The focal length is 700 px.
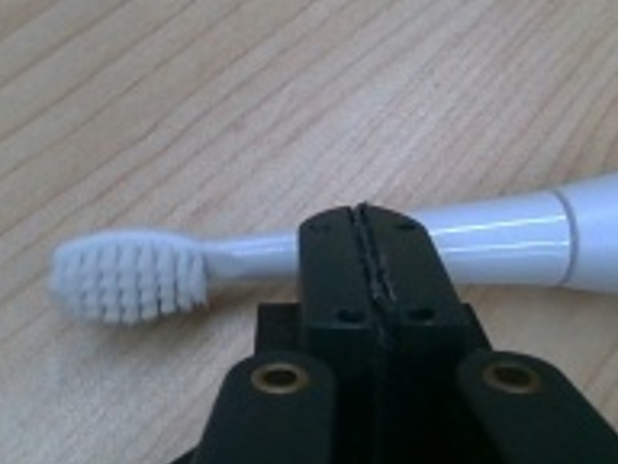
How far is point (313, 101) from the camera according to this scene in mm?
137

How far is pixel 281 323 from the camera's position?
0.296 feet

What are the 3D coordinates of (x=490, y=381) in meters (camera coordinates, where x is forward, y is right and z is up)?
(0.073, 0.019, -0.015)

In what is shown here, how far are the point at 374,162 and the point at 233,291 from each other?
0.04 m

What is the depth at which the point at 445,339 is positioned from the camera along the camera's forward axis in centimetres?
7.8

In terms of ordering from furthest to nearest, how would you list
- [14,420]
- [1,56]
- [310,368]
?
[1,56]
[14,420]
[310,368]

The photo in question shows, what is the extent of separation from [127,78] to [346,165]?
0.150 feet

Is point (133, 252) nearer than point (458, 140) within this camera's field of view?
Yes

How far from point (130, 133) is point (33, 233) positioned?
26mm

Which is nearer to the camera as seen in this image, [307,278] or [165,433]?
[307,278]

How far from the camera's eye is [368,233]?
0.10 m

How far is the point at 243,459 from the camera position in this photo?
0.06 m

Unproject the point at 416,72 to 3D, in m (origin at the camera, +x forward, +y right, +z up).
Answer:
(0.141, 0.022, 0.032)

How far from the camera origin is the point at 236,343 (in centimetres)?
11.9

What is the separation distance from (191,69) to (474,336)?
0.08 metres

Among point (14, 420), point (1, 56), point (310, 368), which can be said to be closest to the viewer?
point (310, 368)

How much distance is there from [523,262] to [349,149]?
0.125ft

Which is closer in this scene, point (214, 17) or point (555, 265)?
point (555, 265)

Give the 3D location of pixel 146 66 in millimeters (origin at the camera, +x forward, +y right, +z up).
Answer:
(136, -32, 33)

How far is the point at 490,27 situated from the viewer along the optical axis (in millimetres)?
147

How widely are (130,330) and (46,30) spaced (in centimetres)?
6.3

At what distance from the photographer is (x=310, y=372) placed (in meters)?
0.07

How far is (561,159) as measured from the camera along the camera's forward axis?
0.14 m
